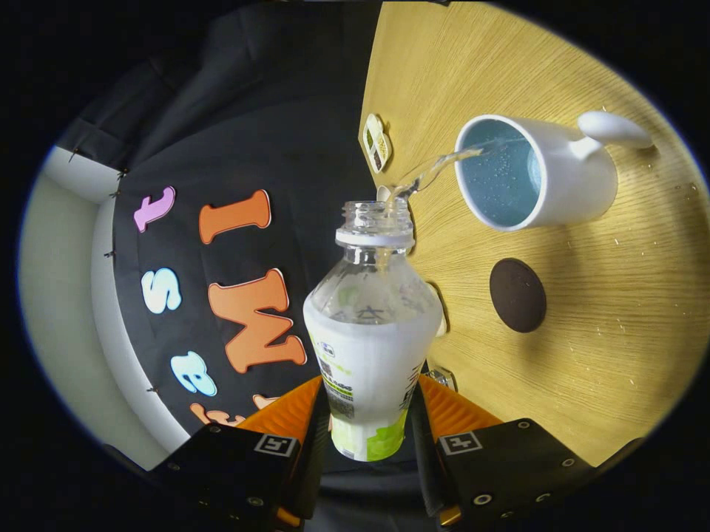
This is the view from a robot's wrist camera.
The distance between the lens and the round dark brown coaster @ (518, 295) is 23.1 centimeters.
Point (238, 306) and the round dark brown coaster @ (518, 295) sit about 76.4 centimeters from each other.
In this photo, of point (421, 357) and point (483, 273), the one closer to the camera is point (421, 357).
The camera sees point (208, 249) at a depth of 74.7 centimeters.
The distance from the camera to point (238, 306) is 72.5 centimeters.
When point (314, 196) and point (433, 172) are compared by distance to the camera, the closer is point (433, 172).
The camera is separated from point (337, 352) by 8.7 centimeters.
